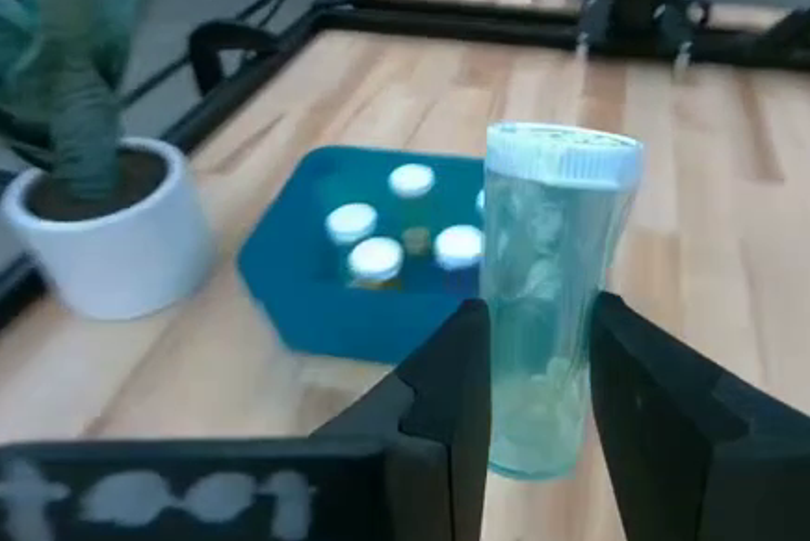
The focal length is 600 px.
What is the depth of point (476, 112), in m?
0.580
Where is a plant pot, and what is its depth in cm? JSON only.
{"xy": [117, 235], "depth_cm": 33.4}
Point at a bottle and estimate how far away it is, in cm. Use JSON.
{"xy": [543, 318], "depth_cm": 10.5}
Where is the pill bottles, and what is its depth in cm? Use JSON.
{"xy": [372, 259], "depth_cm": 32.5}
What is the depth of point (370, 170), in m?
0.407
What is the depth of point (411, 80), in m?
0.628
